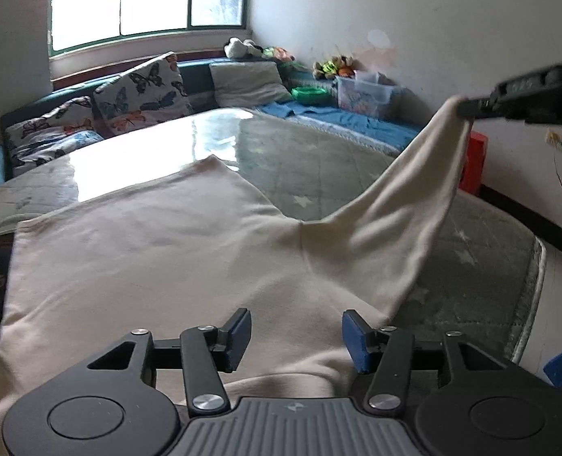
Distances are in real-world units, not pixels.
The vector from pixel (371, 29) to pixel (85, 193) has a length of 230 centimetres.
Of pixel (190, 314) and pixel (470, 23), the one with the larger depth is pixel (470, 23).
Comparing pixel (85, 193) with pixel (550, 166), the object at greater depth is pixel (550, 166).
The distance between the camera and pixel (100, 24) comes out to 188 centimetres.
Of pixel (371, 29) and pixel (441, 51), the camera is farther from pixel (371, 29).
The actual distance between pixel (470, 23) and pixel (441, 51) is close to 31 centimetres.
